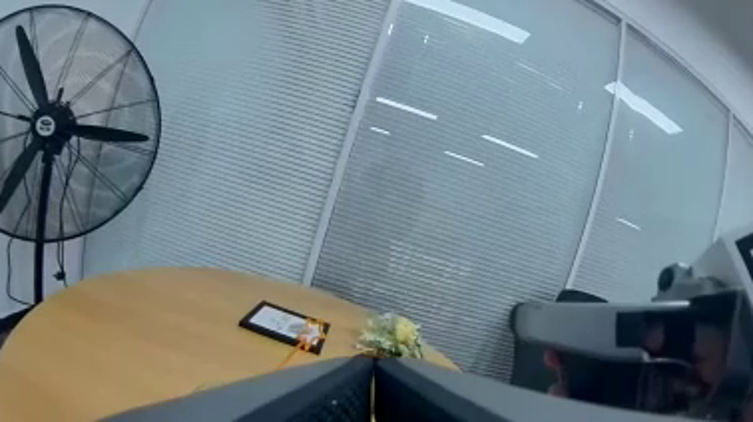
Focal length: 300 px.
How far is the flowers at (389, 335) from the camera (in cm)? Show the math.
True size ≈ 15.5 cm
Edge pixels: (361, 334), (421, 337)
Apparent size = √((421 - 361)² + (337 - 334)²) = 60 px
Depth = focal length · true size / apparent size = 300 · 15.5 / 60 = 77.5 cm
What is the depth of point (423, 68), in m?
1.114
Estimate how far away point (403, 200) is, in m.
1.146
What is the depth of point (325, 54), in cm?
109.9
